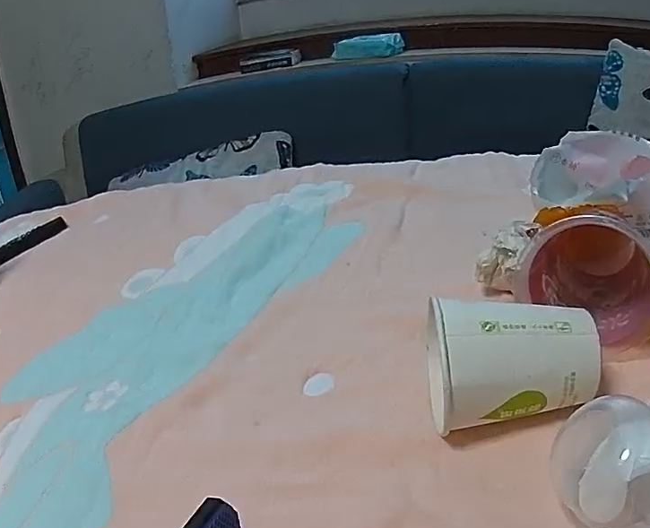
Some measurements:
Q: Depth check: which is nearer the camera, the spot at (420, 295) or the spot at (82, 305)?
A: the spot at (420, 295)
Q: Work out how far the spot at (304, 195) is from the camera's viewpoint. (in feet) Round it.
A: 2 feet
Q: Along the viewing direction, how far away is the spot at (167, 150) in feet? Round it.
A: 5 feet
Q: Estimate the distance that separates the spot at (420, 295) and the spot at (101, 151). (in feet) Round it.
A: 5 feet
